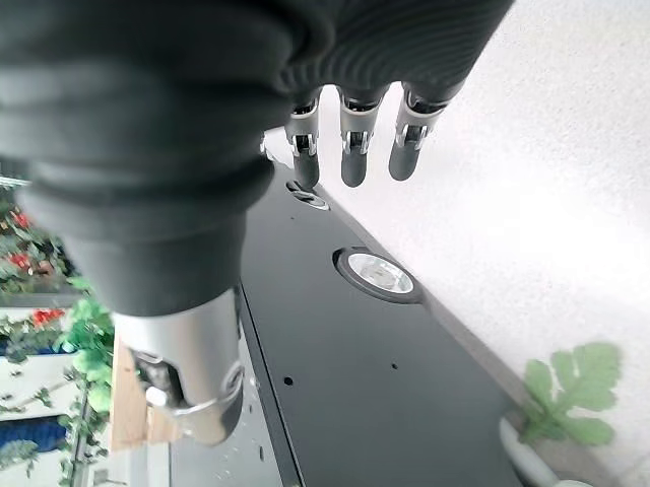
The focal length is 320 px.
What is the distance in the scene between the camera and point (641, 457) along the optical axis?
316mm

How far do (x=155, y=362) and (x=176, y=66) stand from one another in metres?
0.06

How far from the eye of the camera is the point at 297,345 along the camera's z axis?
1.065ft

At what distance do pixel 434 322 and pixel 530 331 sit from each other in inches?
4.82

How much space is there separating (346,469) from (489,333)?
349 millimetres

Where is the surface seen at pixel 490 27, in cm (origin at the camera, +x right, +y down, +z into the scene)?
(4.2, -5.3, 7.4)

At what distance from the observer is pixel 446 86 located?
0.326 feet

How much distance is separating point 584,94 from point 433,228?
0.907 feet

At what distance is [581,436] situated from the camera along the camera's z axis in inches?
14.30

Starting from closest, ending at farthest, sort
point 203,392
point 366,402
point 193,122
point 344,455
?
point 193,122, point 203,392, point 344,455, point 366,402

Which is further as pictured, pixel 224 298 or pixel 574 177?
pixel 574 177

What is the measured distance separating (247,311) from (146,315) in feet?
0.94

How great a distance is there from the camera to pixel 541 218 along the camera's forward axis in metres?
0.44

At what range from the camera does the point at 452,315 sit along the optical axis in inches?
21.32

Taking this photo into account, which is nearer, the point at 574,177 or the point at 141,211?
the point at 141,211

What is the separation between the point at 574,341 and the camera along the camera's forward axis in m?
0.39

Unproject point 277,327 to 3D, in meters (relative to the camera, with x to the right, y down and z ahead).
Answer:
(-0.034, 0.073, 0.336)

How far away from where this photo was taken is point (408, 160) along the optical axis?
165 mm

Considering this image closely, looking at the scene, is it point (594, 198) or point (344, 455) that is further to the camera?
point (594, 198)

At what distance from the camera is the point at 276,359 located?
0.30 m

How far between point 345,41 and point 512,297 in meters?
0.49

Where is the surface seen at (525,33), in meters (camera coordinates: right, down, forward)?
(0.330, -0.343, 0.490)

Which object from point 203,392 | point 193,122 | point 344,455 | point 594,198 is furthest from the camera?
point 594,198
